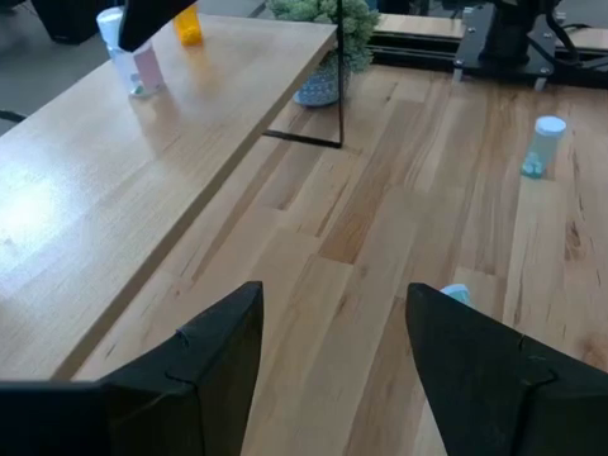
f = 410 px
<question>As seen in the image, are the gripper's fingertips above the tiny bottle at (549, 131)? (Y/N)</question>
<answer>N.</answer>
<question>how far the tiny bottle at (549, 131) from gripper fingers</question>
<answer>Around 38.6 centimeters to the tiny bottle at (549, 131).</answer>
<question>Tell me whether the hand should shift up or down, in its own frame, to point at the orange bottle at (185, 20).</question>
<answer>The gripper should go up.</answer>
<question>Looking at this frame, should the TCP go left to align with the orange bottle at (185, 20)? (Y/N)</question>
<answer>Y.</answer>
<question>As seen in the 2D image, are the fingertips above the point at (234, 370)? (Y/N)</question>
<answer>Y.</answer>
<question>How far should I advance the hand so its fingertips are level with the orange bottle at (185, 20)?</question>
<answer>Something like 34.4 centimeters.</answer>
